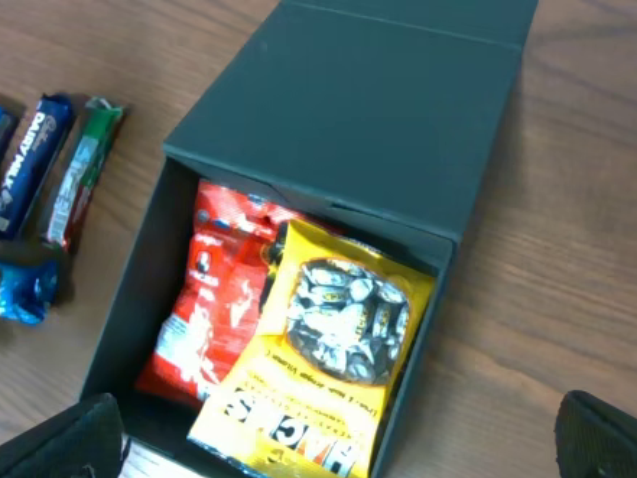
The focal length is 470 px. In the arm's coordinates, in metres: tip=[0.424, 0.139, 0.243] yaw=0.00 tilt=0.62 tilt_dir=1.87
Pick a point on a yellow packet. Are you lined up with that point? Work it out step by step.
Yellow packet: at (293, 410)
Going straight down, the gripper lands at: (399, 364)
Offset right in the picture ≈ -0.063 m
Offset up in the picture ≈ -0.029 m
Picture right, in the arm's axes = (cos(yaw), sin(yaw)) = (cos(0.00), sin(0.00)) = (1.000, 0.000)
Picture up, in the arm's axes = (-sin(yaw), cos(yaw)) = (0.000, 1.000)
Move = offset right × picture right + offset up × picture up = -0.063 × (1.000, 0.000) + (-0.029) × (0.000, 1.000) = (-0.063, -0.029) m
Target = tip + move = (0.424, 0.139) + (-0.063, -0.029) = (0.361, 0.110) m
Length of the move = √((-0.063)² + (-0.029)²) = 0.069 m
Lined up (within 0.02 m)? 0.069 ≥ 0.02, so no
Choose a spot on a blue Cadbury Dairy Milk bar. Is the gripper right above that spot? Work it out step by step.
Blue Cadbury Dairy Milk bar: at (52, 122)
Going straight down, the gripper lands at: (399, 364)
Offset right in the picture ≈ -0.299 m
Offset up in the picture ≈ 0.198 m
Picture right, in the arm's axes = (cos(yaw), sin(yaw)) = (cos(0.00), sin(0.00)) = (1.000, 0.000)
Picture up, in the arm's axes = (-sin(yaw), cos(yaw)) = (0.000, 1.000)
Move = offset right × picture right + offset up × picture up = -0.299 × (1.000, 0.000) + 0.198 × (0.000, 1.000) = (-0.299, 0.198) m
Target = tip + move = (0.424, 0.139) + (-0.299, 0.198) = (0.125, 0.337) m
Length of the move = √((-0.299)² + 0.198²) = 0.359 m
Lined up (within 0.02 m)? 0.359 ≥ 0.02, so no
